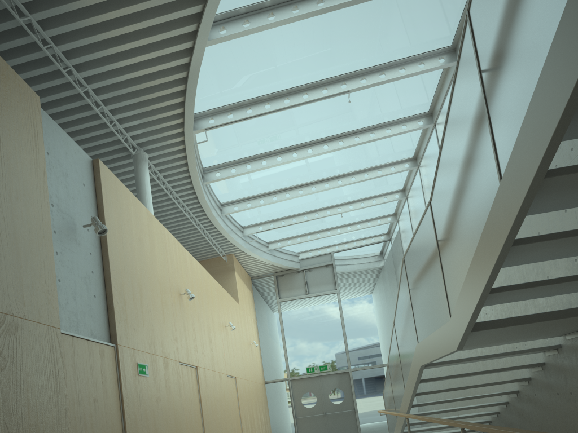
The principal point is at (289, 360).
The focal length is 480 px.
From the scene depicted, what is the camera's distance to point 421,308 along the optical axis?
15.9 ft

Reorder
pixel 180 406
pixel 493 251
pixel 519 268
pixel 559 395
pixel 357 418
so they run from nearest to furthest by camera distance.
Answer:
pixel 493 251
pixel 559 395
pixel 519 268
pixel 180 406
pixel 357 418

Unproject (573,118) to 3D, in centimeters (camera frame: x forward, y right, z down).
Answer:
(199, 118, -100)

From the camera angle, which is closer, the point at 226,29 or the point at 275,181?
the point at 226,29

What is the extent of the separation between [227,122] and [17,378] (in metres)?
5.70

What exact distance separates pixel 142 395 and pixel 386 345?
11.1m

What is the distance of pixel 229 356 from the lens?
10.6 m

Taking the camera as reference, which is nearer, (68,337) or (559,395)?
(68,337)

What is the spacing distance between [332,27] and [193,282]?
433cm

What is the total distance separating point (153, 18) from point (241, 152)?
3958 mm

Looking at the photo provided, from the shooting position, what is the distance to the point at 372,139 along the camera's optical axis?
29.4 feet

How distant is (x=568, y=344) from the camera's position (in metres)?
5.14

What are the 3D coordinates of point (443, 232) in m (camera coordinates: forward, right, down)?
(3.66, 1.18, -0.97)

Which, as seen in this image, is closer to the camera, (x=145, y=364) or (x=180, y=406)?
(x=145, y=364)

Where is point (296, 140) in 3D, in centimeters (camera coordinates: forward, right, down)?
(884, 14, -405)

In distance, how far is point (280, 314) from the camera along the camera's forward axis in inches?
621

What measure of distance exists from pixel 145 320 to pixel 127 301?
49 cm

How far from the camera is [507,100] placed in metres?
2.26

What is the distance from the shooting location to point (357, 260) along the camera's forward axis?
15725mm

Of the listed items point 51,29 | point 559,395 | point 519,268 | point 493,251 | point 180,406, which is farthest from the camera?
point 180,406

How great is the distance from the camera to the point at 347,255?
51.7 ft

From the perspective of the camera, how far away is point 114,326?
5024mm

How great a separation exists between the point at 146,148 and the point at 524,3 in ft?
20.7
